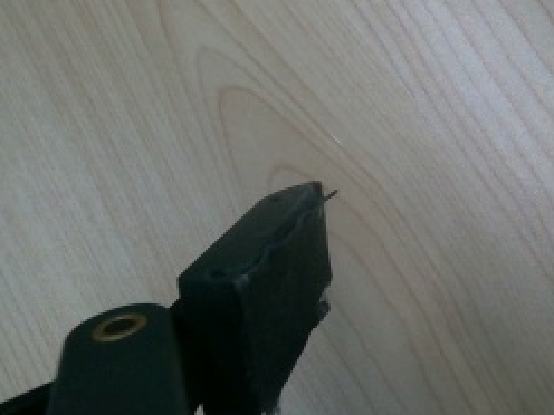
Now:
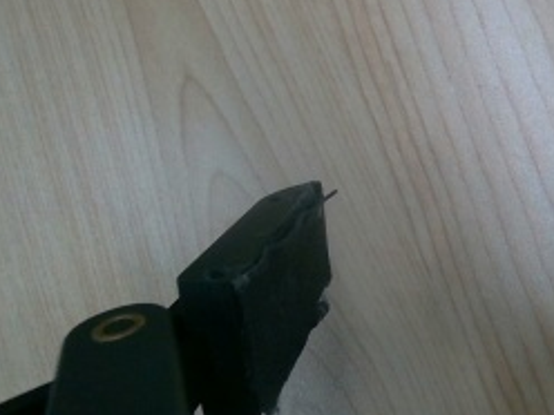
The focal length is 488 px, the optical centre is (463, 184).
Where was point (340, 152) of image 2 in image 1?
[312, 10]
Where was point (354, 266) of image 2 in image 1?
[343, 103]
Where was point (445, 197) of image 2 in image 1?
[415, 29]
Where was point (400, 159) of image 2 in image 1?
[369, 5]
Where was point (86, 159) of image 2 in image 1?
[74, 61]
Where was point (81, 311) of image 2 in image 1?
[94, 193]
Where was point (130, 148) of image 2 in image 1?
[115, 44]
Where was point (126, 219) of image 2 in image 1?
[122, 105]
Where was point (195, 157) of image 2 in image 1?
[178, 40]
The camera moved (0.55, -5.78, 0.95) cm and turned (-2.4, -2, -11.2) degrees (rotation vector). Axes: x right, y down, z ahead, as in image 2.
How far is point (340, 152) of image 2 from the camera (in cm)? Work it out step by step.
Same point in image 1: (312, 10)
Lens distortion: small
Corrected for the turn = (312, 10) rotated by (2.4, 2, 11.2) degrees = (367, -36)
Shift in y = -36 - 152 = -188 px
Pixels from centre = -36 - 184 = -220 px
Depth = (focal length · move down - pixels from centre · move ahead) / shift = (488 · (-5.78) - (-220) · 0.95) / (-188) = (-2820.64 - (-209)) / (-188) = -2611.64 / (-188) = 13.9 cm
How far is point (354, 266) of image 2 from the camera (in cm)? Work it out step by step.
Same point in image 1: (343, 103)
Lens distortion: small
Corrected for the turn = (343, 103) rotated by (2.4, 2, 11.2) degrees = (380, 62)
Shift in y = 62 - 266 = -204 px
Pixels from centre = 62 - 184 = -122 px
Depth = (focal length · move down - pixels from centre · move ahead) / shift = (488 · (-5.78) - (-122) · 0.95) / (-204) = (-2820.64 - (-115.9)) / (-204) = -2704.74 / (-204) = 13.3 cm
